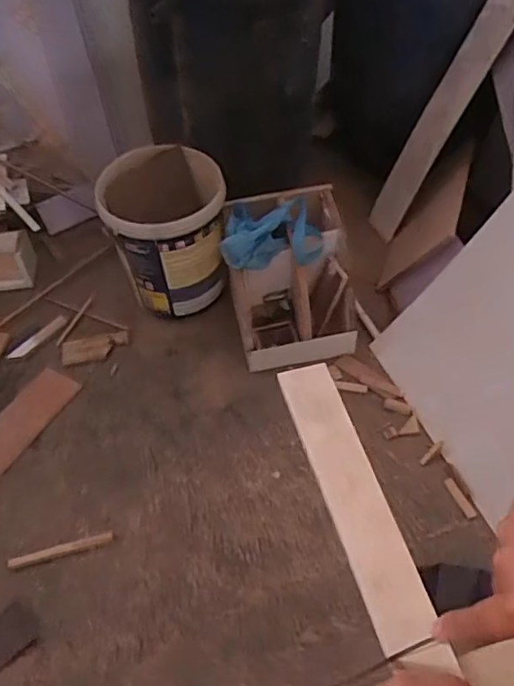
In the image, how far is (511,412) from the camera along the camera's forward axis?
116.7cm

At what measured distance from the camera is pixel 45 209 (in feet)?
5.61

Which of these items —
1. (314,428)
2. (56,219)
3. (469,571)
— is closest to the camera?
(314,428)

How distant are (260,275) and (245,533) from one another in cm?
62.9

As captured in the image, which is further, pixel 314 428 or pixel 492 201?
pixel 492 201

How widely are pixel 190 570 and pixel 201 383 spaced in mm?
462

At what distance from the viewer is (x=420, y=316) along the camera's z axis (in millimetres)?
1345

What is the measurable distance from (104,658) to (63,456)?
0.45 metres

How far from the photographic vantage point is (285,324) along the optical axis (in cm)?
154.6

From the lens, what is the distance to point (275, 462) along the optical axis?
1350 millimetres

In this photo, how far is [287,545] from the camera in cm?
124.4

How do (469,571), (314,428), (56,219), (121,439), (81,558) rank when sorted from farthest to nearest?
1. (56,219)
2. (121,439)
3. (81,558)
4. (469,571)
5. (314,428)

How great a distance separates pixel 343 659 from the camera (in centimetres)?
109.6

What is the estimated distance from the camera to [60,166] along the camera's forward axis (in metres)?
1.79

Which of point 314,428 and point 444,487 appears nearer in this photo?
point 314,428

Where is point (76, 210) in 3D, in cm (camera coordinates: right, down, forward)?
(-54.6, -40.0, 174.3)

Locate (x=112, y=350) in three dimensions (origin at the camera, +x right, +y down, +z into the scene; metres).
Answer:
(-0.394, 0.020, 1.569)

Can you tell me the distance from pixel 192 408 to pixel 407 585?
1.07 metres

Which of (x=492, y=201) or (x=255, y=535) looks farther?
(x=492, y=201)

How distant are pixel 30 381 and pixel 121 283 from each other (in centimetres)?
40.9

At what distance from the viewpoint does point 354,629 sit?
3.716 ft

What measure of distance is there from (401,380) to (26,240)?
1.10 metres

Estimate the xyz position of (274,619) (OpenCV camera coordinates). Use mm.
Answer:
(36, 576, 1186)
